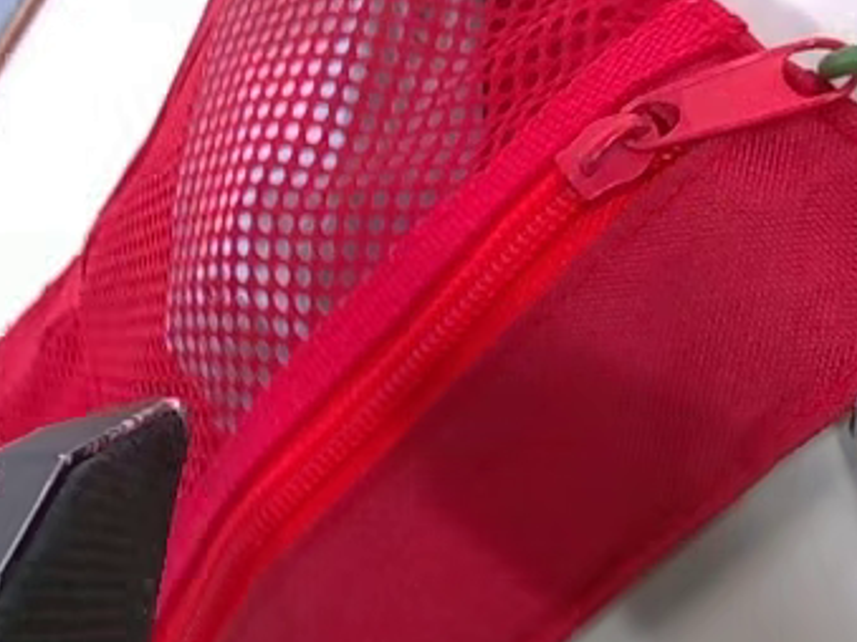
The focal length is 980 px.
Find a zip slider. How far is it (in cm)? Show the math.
Position in the image: (759, 87)
Edges: (563, 168), (805, 71)
Size in the image = √((805 − 563)² + (168 − 71)²) = 261 px
Real size ≈ 2.7 cm
Distance from the camera = focal length × real size ÷ size in the image = 980 × 2.7 ÷ 261 = 10.1 cm
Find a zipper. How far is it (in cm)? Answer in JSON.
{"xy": [565, 211], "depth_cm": 11.0}
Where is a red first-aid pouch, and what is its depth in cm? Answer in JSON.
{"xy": [486, 248], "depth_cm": 11.2}
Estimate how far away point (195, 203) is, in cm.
15.4
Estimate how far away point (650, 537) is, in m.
0.107
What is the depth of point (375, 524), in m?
0.121
